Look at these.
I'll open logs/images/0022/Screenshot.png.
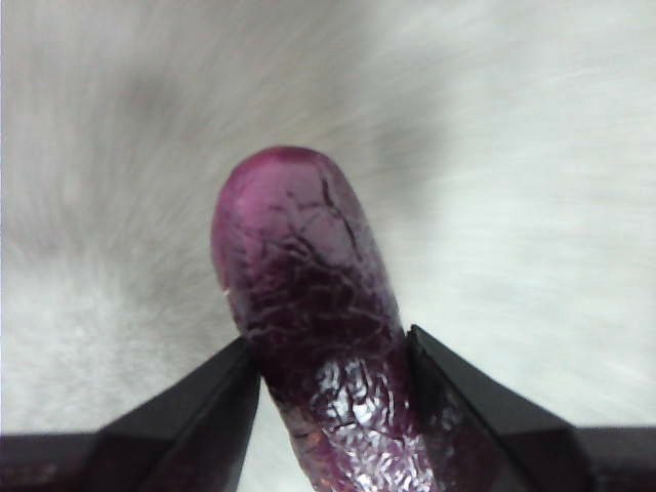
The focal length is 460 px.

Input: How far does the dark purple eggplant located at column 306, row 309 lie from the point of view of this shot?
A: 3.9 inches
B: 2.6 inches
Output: A
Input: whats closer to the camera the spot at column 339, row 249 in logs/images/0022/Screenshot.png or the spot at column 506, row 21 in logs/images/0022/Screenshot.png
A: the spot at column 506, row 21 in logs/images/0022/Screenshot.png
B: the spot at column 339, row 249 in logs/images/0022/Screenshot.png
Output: B
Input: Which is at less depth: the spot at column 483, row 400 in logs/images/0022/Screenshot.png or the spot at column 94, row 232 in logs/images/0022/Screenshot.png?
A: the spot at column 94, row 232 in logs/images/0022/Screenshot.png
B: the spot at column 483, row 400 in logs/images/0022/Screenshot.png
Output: B
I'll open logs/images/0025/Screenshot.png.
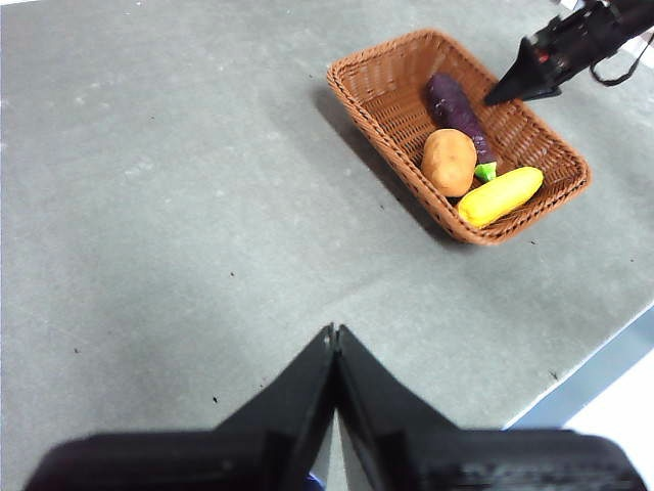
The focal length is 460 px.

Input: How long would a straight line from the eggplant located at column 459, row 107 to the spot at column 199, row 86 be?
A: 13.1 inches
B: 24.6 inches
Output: A
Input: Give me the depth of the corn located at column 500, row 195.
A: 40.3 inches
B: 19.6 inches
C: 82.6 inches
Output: B
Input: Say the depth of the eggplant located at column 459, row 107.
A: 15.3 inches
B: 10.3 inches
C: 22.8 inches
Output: C
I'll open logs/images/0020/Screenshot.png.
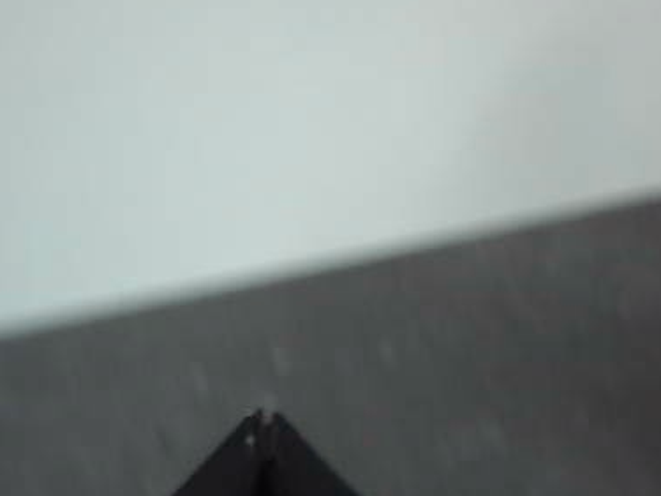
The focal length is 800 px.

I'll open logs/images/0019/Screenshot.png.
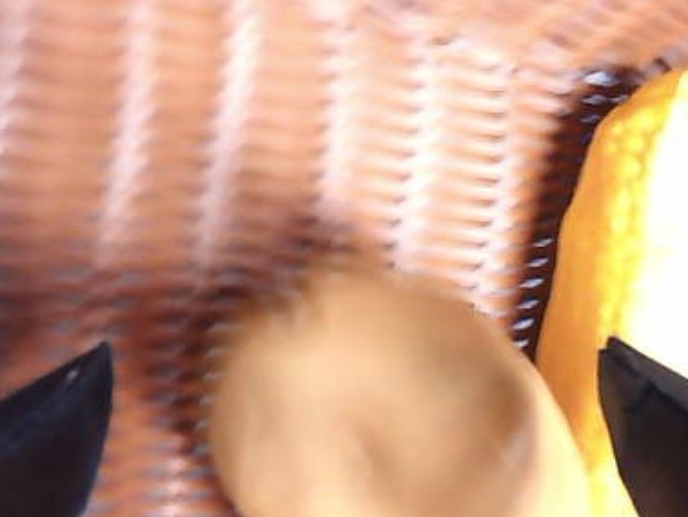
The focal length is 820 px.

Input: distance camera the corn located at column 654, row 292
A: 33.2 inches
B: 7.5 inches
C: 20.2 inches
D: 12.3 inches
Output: B
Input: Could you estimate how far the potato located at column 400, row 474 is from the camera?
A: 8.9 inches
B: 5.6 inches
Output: B
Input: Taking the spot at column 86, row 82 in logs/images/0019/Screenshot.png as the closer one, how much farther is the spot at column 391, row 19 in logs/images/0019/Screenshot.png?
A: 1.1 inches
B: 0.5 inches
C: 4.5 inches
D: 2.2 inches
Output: A
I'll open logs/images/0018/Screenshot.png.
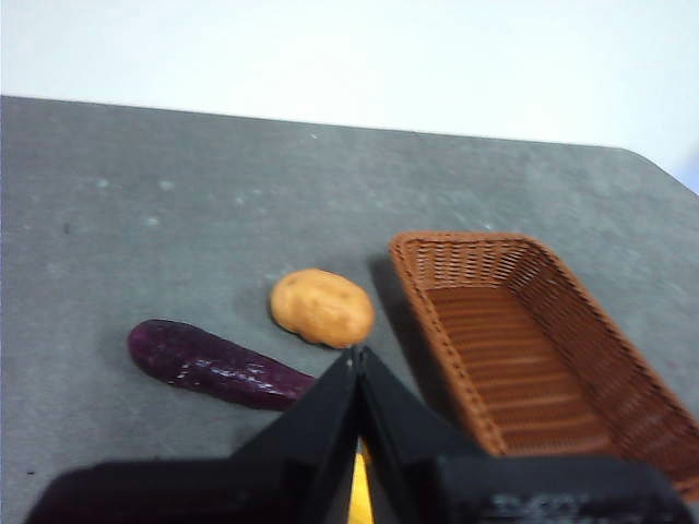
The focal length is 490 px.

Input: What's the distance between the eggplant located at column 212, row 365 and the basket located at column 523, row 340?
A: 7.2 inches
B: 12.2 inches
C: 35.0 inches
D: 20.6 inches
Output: B
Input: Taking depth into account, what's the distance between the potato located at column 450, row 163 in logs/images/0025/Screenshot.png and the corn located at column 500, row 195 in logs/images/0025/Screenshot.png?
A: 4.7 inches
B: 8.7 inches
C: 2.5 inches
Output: C
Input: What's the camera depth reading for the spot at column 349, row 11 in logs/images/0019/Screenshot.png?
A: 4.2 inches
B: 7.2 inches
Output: B
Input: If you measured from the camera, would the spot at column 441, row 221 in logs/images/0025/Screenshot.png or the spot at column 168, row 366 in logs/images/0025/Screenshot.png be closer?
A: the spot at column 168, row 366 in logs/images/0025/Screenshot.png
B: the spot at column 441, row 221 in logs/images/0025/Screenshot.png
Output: A
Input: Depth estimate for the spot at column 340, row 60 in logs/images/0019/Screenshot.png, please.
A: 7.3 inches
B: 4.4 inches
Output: A
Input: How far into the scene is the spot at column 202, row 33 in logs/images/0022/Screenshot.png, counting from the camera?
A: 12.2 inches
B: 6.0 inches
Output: B
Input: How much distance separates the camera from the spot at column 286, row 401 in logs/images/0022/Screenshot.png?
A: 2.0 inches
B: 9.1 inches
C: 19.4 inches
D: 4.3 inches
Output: D
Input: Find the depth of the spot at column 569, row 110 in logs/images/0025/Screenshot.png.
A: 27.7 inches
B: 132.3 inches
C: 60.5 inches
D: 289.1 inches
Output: A
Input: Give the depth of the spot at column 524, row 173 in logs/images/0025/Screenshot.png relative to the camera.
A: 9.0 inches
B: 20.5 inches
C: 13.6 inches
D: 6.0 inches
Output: B
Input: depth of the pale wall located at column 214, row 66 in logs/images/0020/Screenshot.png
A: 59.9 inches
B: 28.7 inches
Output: B
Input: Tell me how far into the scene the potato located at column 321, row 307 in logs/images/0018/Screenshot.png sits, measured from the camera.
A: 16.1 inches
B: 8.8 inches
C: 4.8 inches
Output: A
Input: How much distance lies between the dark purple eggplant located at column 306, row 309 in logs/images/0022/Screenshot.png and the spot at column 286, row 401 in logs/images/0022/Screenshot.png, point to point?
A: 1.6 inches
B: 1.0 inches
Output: B
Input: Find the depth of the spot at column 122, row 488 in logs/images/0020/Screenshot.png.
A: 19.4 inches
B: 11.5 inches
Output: A
